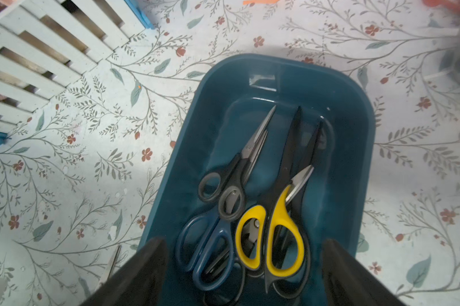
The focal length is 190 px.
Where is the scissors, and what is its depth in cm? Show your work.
Position in the image: (218, 229)
Edges: (179, 267), (231, 237)
Span in the image = sqrt((231 - 179)**2 + (267 - 237)**2) = 60 px
True span ~ 6.4 cm
Distance = focal length * true span / span in the image = 190 * 6.4 / 60 = 20.3 cm
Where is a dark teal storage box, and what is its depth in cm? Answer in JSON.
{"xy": [250, 82], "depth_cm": 23.1}
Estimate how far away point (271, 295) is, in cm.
20.5
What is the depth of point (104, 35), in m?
0.294
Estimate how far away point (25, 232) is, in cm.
26.1
